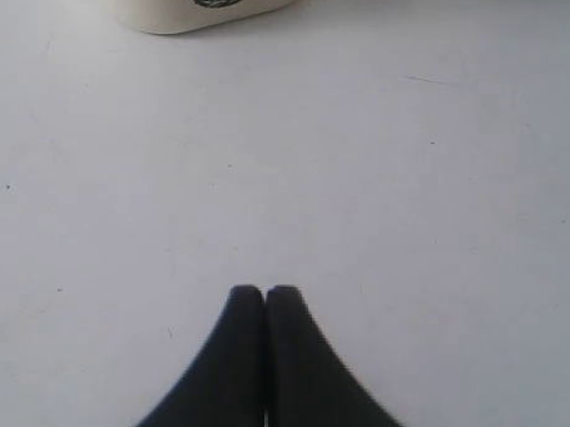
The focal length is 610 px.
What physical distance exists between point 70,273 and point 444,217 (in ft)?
0.60

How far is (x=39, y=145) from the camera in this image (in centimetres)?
32.7

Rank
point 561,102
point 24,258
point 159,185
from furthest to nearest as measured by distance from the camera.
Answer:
point 561,102, point 159,185, point 24,258

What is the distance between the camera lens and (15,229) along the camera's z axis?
0.29m

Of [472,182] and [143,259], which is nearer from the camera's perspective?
[143,259]

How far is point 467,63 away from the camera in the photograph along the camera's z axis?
0.41 metres

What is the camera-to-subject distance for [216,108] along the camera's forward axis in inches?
14.16

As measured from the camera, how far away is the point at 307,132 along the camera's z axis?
0.35 metres

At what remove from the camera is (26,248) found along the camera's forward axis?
0.28 meters

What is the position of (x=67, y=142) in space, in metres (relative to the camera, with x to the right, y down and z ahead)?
(-0.119, -0.039, 0.331)

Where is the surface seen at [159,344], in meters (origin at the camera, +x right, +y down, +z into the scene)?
(-0.051, 0.053, 0.254)

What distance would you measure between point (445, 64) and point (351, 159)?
0.401 ft

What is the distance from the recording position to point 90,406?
0.24 m

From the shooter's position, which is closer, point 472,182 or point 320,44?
point 472,182

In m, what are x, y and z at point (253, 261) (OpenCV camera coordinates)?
(-0.015, 0.022, 0.287)

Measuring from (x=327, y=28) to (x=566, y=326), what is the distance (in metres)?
0.25

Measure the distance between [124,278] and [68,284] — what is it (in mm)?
24

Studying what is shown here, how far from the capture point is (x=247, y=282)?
0.28 meters

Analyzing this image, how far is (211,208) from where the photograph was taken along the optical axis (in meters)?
0.31

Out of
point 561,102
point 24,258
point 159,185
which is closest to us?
point 24,258

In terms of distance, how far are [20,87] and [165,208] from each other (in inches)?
5.32

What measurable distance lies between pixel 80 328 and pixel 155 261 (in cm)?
4.4
